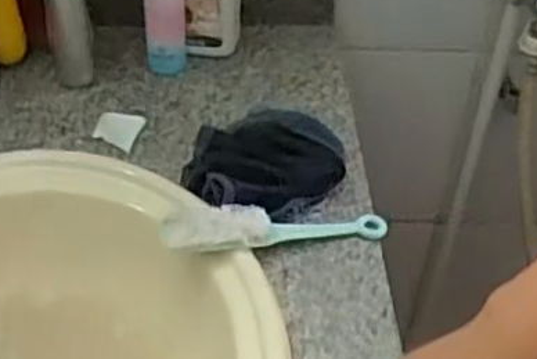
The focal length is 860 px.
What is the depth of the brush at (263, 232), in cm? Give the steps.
Opposite edges: (162, 231), (385, 222)
Physical span across the line of sight ≈ 20.1 cm
Apparent span = √((385 − 162)² + (231 − 222)²) = 223 px
Distance from the camera = focal length × physical span ÷ apparent span = 860 × 20.1 ÷ 223 = 77.5 cm
